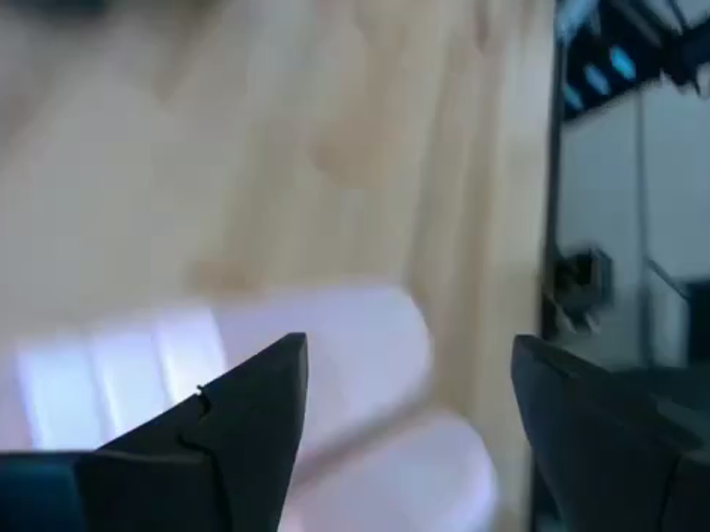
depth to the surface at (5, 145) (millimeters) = 221
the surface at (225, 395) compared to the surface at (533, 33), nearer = surface at (225, 395)
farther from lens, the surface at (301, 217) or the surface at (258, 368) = surface at (301, 217)
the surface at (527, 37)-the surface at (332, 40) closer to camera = surface at (332, 40)
